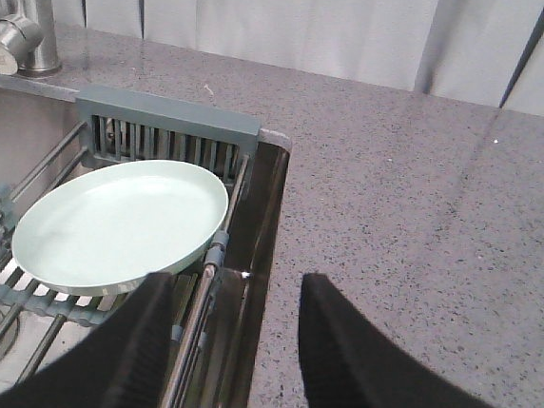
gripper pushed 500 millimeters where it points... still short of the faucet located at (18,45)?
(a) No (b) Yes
a
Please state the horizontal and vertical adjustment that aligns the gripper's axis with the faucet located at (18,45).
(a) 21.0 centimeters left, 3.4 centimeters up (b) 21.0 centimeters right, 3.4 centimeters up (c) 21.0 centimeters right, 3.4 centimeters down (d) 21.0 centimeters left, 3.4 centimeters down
a
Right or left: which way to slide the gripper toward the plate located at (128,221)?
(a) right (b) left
b
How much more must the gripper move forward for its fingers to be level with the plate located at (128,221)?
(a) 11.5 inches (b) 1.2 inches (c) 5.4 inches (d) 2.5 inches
a
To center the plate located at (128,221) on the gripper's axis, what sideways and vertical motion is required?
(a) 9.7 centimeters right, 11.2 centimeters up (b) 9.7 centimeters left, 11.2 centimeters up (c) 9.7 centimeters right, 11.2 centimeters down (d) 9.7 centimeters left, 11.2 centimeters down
d
